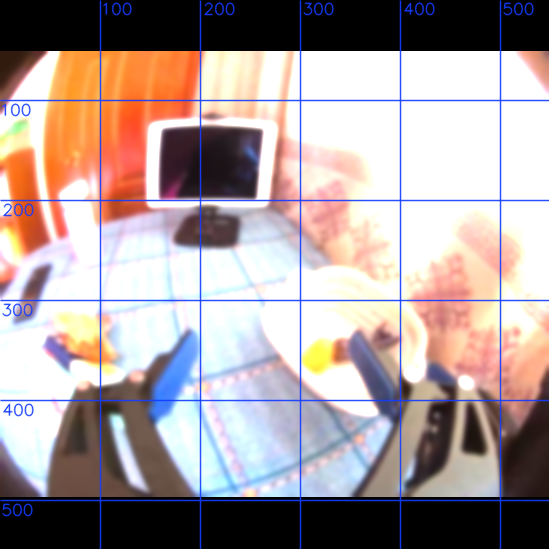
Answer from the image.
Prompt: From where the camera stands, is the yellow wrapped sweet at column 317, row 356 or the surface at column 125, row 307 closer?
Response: That would be the yellow wrapped sweet at column 317, row 356.

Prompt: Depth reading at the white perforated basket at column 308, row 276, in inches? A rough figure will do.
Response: About 10in.

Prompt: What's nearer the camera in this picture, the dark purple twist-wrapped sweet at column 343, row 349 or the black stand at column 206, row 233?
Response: The dark purple twist-wrapped sweet is the nearer one.

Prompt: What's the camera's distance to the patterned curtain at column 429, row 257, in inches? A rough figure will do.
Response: 10in, roughly.

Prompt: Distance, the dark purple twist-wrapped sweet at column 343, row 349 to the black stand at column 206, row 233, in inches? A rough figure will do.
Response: I get 13in.

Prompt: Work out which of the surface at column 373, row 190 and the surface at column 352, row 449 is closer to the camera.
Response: The surface at column 352, row 449 is closer to the camera.

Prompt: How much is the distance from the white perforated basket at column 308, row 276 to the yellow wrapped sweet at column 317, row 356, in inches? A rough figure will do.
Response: Roughly 4in.

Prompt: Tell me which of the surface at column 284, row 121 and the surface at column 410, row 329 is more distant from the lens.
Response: Looks like the surface at column 284, row 121.

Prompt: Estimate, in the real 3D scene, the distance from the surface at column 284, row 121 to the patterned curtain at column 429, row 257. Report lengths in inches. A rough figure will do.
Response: Around 16in.

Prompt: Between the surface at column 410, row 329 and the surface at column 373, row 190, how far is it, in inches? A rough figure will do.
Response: My estimate is 9in.

